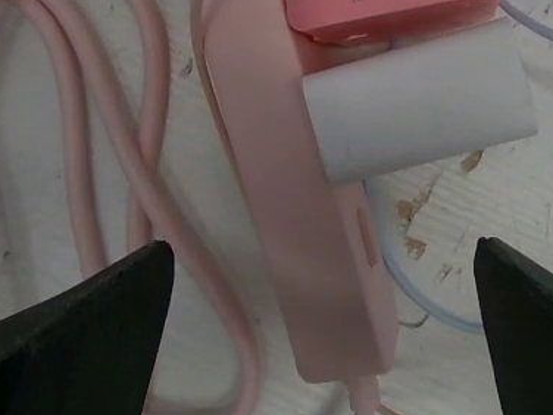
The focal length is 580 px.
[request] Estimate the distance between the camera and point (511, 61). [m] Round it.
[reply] 0.13m.
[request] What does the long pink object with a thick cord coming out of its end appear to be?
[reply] It appears to be a power strip.
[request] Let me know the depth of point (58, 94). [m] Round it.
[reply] 0.21m.
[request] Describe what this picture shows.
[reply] A pink power strip with a white plug and a reddish-pink block attached lies beside its looped cord, with dark gripper fingers at the lower edges.
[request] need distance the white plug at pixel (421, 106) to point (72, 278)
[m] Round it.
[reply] 0.14m.
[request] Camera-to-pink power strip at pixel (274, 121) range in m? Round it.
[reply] 0.16m.
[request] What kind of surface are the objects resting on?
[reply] They are resting on a pale, worn surface with scuffs and brownish chipped marks.
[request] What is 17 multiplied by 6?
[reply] 102
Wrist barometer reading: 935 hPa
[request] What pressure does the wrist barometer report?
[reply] 935 hPa
